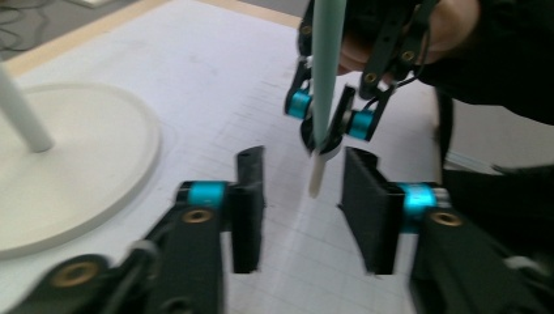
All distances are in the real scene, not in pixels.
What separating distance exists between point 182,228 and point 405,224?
59 millimetres

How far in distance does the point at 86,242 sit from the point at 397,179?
0.29 metres

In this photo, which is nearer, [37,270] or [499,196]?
[37,270]

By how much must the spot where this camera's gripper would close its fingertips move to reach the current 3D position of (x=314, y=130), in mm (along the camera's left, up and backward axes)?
(-9, 21, -31)

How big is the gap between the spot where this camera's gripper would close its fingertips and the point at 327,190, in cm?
17.7

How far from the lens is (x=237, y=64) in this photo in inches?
16.39

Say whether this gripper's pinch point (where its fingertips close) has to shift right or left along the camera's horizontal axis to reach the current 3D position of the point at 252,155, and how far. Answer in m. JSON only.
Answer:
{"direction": "left", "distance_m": 0.018}

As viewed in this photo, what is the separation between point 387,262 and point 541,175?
37.1cm

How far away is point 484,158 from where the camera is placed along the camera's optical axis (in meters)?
1.19

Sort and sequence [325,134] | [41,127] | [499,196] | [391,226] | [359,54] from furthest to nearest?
[499,196], [41,127], [359,54], [325,134], [391,226]

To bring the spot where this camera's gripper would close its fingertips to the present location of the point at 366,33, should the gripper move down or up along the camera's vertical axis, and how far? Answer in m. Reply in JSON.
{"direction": "up", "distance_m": 0.089}

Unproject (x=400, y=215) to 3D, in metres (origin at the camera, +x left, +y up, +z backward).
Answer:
(-0.033, -0.016, -0.076)

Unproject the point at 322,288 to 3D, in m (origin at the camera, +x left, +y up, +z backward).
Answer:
(-0.035, -0.102, -0.220)

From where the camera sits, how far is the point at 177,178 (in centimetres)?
27.1

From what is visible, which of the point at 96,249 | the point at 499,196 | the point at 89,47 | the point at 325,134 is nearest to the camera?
the point at 325,134

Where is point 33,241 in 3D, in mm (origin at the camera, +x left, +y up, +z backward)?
(178, -62, -206)

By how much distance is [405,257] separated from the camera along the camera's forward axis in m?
0.24

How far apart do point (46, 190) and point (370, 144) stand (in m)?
0.32

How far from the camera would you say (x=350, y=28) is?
7.30 inches

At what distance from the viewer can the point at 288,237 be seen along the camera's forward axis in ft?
0.80

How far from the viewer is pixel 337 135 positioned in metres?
0.15

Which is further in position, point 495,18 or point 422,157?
point 422,157

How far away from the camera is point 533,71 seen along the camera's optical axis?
0.23 m

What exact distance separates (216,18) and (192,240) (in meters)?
0.53

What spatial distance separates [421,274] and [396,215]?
0.01 metres

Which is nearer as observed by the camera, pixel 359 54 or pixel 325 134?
pixel 325 134

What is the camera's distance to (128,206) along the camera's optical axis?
0.25 m
